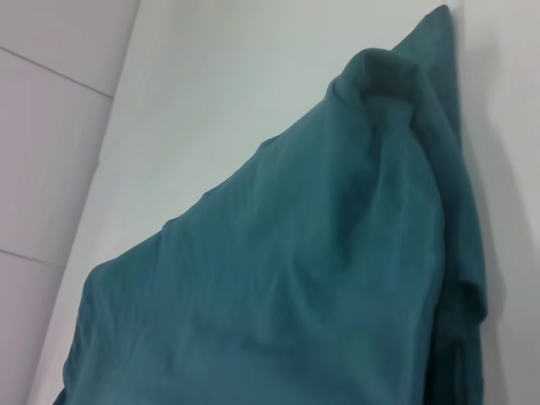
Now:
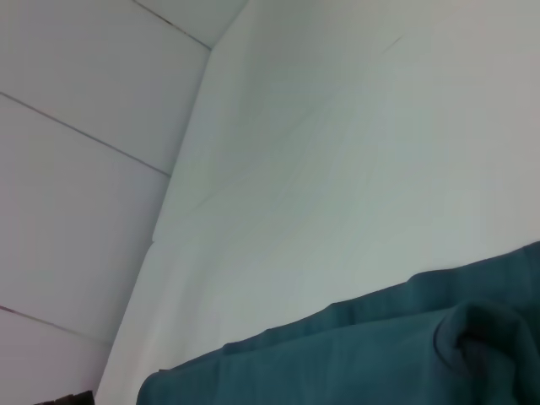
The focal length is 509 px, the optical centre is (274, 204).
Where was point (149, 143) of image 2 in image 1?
[88, 64]
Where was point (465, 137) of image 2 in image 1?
out of view
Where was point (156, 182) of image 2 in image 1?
[99, 105]
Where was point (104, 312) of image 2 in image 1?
[54, 237]
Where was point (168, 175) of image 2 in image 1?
[111, 97]
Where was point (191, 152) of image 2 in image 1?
[132, 69]
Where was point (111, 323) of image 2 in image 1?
[64, 247]
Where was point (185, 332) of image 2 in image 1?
[130, 226]
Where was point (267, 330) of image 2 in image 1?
[203, 191]
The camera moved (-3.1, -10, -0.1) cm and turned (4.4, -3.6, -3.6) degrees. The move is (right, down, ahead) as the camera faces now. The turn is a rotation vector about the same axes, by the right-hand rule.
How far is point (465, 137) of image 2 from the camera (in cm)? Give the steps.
Match in image 1: out of view, so can't triangulate
Depth by eye ≈ 37.3 cm
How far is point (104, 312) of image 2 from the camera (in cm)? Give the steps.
Match in image 1: (54, 237)
Lens distortion: small
Without the rotation = (54, 237) rotated by (-4.4, 3.6, 3.6) degrees = (87, 263)
Disparity in y = 263 − 312 = -49 px
Pixels from centre = 263 − 204 = 59 px
Depth = (focal length × move down − pixels from centre × move ahead) / disparity = (509 × (-10) − 59 × (-0.1)) / (-49) = (-5090 − (-5.9)) / (-49) = -5084.1 / (-49) = 103.8 cm
